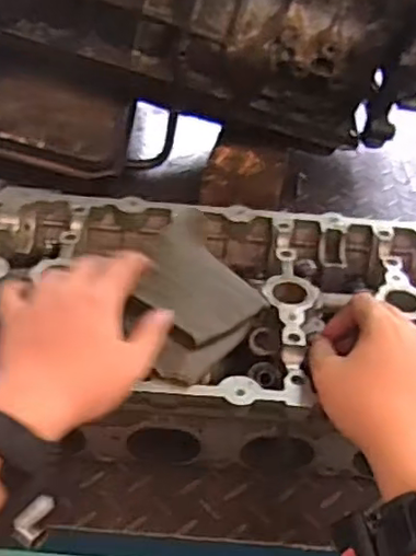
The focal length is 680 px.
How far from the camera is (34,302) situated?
1.506 feet

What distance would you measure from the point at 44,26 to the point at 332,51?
1.033ft

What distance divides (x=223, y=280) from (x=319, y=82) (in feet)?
1.21

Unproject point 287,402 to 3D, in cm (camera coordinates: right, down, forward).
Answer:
(5.4, 8.4, 45.9)

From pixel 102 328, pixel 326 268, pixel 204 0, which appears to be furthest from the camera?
pixel 204 0

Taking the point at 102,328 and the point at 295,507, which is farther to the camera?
the point at 295,507

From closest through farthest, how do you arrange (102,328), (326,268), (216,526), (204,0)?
(102,328), (216,526), (326,268), (204,0)

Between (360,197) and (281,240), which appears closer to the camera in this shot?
(281,240)

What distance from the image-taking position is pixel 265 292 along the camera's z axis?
1.799 ft

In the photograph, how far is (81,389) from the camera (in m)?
0.41

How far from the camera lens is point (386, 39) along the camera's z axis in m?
0.78

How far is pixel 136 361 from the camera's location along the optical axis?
17.23 inches

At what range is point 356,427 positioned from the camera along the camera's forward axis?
0.43 meters

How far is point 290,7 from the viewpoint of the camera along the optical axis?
757mm

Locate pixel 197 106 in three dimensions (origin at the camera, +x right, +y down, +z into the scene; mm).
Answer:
(-12, -200, 824)

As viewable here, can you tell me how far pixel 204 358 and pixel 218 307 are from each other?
46 millimetres

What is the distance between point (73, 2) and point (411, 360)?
0.56m

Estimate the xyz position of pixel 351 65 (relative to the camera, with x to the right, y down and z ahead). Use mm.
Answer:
(164, -241, 797)

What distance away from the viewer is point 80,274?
0.47 meters

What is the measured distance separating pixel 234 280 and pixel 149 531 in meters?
0.21

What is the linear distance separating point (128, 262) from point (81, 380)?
0.323ft

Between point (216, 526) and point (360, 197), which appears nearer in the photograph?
point (216, 526)

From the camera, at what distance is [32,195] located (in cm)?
62.1
